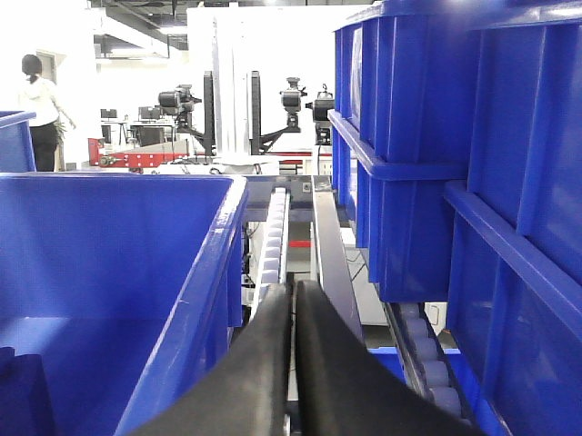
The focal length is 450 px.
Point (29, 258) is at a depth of 0.494 m.
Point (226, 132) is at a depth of 2.252 m.
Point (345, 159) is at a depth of 0.829 m.
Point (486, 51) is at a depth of 0.395 m.
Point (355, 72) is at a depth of 0.703 m.
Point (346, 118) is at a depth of 0.802 m.
